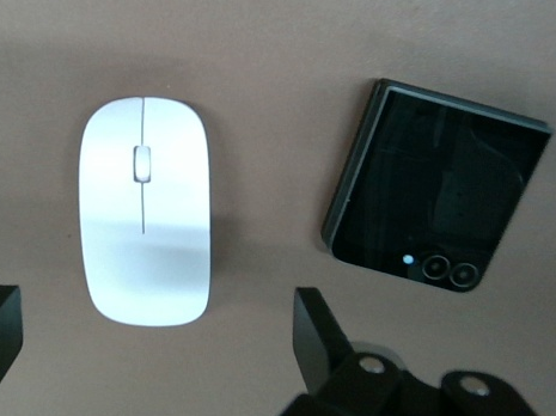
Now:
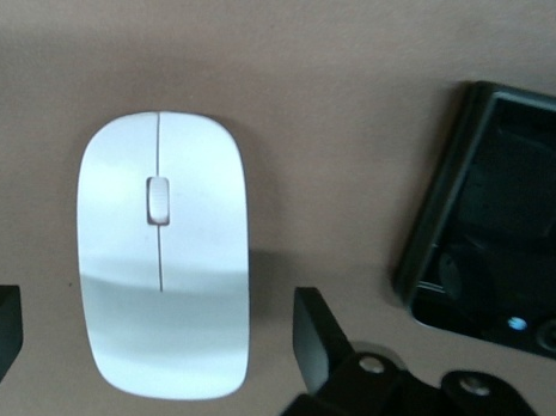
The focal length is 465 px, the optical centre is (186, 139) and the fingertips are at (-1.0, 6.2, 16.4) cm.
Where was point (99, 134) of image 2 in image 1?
[97, 114]
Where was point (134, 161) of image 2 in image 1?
[124, 134]
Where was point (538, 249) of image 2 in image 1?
[422, 203]
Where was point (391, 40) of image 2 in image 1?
[319, 46]
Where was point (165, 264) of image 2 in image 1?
[147, 213]
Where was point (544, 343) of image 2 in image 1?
[427, 274]
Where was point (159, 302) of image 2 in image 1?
[141, 245]
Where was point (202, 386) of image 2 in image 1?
[172, 316]
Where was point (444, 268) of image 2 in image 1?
[355, 217]
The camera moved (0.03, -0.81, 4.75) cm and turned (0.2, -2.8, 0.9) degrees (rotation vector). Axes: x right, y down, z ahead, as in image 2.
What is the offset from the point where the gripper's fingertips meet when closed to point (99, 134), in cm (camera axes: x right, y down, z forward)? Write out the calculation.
Match in image 1: (97, 114)
Lens distortion: small
With the camera's turn undone = (97, 114) rotated by (-0.2, 2.8, -0.9) degrees = (120, 117)
Shift in x = 120 - 99 = 21 px
Pixels from centre = 120 - 186 = -66 px
Depth = (focal length × move right - pixels from centre × move ahead) / shift = (465 × 0.03 - (-66) × 4.75) / 21 = (13.95 - (-313.5)) / 21 = 327.45 / 21 = 15.6 cm
Right of the camera = (x - centre x) × depth / focal length = (99 - 186) × 15.6 / 465 = -2.9 cm
Down from the camera = (y - centre y) × depth / focal length = (134 - 139) × 15.6 / 465 = -0.2 cm
From the fingertips = (right, down, depth) - fingertips = (-2.9, -0.2, 15.6) - (-1.0, 6.2, 16.4) = (-1.9, -6.4, -0.8) cm
If I closed now, would that point be between the fingertips? no
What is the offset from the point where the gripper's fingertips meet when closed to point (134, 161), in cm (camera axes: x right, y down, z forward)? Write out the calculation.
Match in image 1: (124, 134)
Lens distortion: small
With the camera's turn undone = (124, 134) rotated by (-0.2, 2.8, -0.9) degrees = (147, 136)
Shift in y = 136 - 161 = -25 px
Pixels from centre = 136 - 139 = -3 px
Depth = (focal length × move down - pixels from centre × move ahead) / shift = (465 × (-0.81) - (-3) × 4.75) / (-25) = (-376.65 - (-14.25)) / (-25) = -362.4 / (-25) = 14.5 cm
Right of the camera = (x - centre x) × depth / focal length = (134 - 186) × 14.5 / 465 = -1.6 cm
Down from the camera = (y - centre y) × depth / focal length = (161 - 139) × 14.5 / 465 = 0.7 cm
From the fingertips = (right, down, depth) - fingertips = (-1.6, 0.7, 14.5) - (-1.0, 6.2, 16.4) = (-0.6, -5.5, -1.9) cm
If I closed now, would that point be between the fingertips? no
